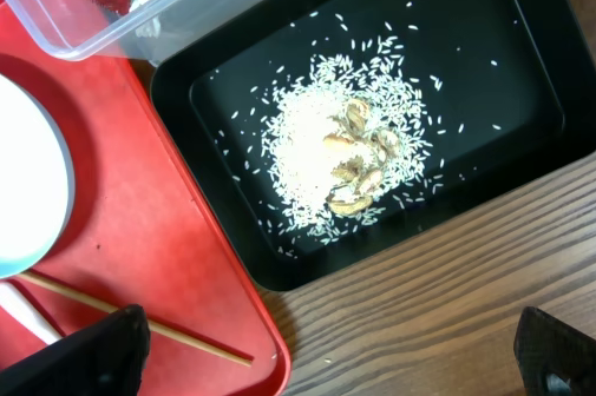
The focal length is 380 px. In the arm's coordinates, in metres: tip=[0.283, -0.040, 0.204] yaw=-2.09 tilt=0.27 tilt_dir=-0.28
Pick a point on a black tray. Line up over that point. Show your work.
Black tray: at (491, 18)
Spot straight below the gripper: (350, 184)
Gap right in the image ≈ 0.098 m
Gap up in the image ≈ 0.121 m
Image right, in the arm's axes = (cos(yaw), sin(yaw)) = (cos(-2.09), sin(-2.09)) = (-0.496, -0.868)
Image up, in the arm's axes = (-sin(yaw), cos(yaw)) = (0.868, -0.496)
Move = gap right × image right + gap up × image up = 0.098 × (-0.496, -0.868) + 0.121 × (0.868, -0.496) = (0.056, -0.145) m
Target = tip + move = (0.283, -0.040) + (0.056, -0.145) = (0.339, -0.185) m
Length of the move = √(0.056² + (-0.145)²) = 0.155 m
Lined up before moving (within 0.02 m)? 0.155 ≥ 0.02, so no
